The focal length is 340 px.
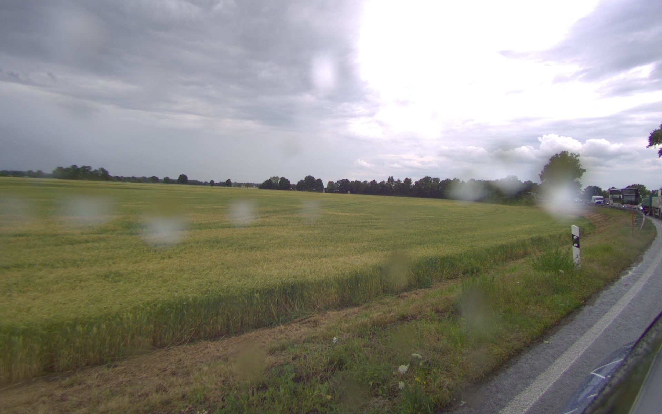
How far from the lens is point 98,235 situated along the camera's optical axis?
47.1 ft

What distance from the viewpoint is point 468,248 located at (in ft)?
41.1

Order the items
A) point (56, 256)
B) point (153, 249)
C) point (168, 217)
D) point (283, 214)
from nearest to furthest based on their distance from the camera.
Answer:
point (56, 256) < point (153, 249) < point (168, 217) < point (283, 214)

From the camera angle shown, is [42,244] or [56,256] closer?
[56,256]

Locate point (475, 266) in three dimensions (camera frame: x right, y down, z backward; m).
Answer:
(4.79, 1.96, -10.99)

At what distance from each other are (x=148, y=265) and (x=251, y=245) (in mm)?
4095

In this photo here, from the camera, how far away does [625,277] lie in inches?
278

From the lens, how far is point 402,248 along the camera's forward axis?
519 inches

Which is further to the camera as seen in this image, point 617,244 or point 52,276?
point 617,244

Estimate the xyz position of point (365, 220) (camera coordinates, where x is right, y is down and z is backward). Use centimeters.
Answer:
(316, 132, -2737)

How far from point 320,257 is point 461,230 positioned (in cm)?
1469

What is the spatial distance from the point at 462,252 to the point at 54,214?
24.4m

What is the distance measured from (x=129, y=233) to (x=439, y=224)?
69.2ft

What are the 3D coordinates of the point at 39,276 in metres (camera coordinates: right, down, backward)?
(-6.07, 1.50, -7.24)

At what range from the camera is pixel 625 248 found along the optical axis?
11.0 meters

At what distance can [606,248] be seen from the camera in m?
10.5

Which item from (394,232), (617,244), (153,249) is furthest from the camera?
(394,232)

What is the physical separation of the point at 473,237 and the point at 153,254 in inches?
587

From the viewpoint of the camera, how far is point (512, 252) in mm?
14519

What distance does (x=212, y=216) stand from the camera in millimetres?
26518

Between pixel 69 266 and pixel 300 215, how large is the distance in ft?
73.9

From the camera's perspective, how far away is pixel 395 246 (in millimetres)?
13772

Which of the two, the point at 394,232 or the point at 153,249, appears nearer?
the point at 153,249
